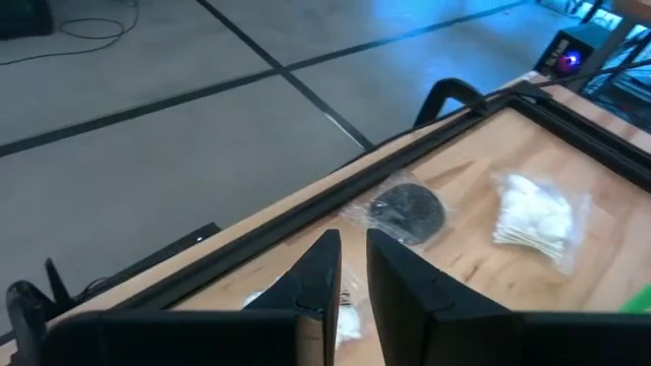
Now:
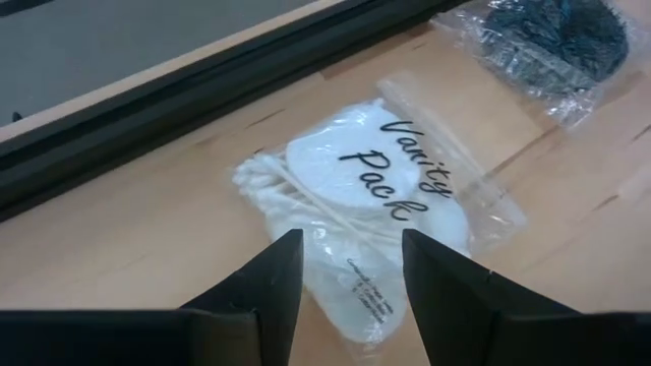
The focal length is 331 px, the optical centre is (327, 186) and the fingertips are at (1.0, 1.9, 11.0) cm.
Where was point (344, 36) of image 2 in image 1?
[296, 224]
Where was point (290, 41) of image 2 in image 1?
[272, 228]
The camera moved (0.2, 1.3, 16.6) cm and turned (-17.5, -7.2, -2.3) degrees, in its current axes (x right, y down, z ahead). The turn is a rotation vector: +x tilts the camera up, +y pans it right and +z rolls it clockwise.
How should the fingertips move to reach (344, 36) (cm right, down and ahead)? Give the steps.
In image 1: (296, 224)
Lens distortion: small
With the camera's turn undone = (296, 224) rotated by (17.5, 7.2, 2.3) degrees = (338, 121)
Disparity in y = 121 - 36 = 85 px
Pixels from centre = 121 - 186 = -65 px
Depth = (focal length * move down - pixels from centre * move ahead) / disparity = (331 * 1.3 - (-65) * 16.6) / 85 = (430.3 - (-1079)) / 85 = 1509.3 / 85 = 17.8 cm
Right of the camera = (x - centre x) * depth / focal length = (344 - 327) * 17.8 / 331 = 0.9 cm
Down from the camera = (y - centre y) * depth / focal length = (36 - 186) * 17.8 / 331 = -8.1 cm
From the fingertips = (right, down, depth) - fingertips = (0.9, -8.1, 17.8) - (1.0, 1.9, 11.0) = (-0.1, -10.0, 6.8) cm
Would closing now pinch that exact spot? no
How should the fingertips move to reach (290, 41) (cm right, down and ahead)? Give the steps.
In image 1: (272, 228)
Lens distortion: small
With the camera's turn undone = (272, 228) rotated by (17.5, 7.2, 2.3) degrees = (315, 125)
Disparity in y = 125 - 41 = 84 px
Pixels from centre = 125 - 186 = -61 px
Depth = (focal length * move down - pixels from centre * move ahead) / disparity = (331 * 1.3 - (-61) * 16.6) / 84 = (430.3 - (-1012.6)) / 84 = 1442.9 / 84 = 17.2 cm
Right of the camera = (x - centre x) * depth / focal length = (290 - 327) * 17.2 / 331 = -1.9 cm
Down from the camera = (y - centre y) * depth / focal length = (41 - 186) * 17.2 / 331 = -7.5 cm
From the fingertips = (right, down, depth) - fingertips = (-1.9, -7.5, 17.2) - (1.0, 1.9, 11.0) = (-2.9, -9.4, 6.2) cm
Would closing now pinch that exact spot? no
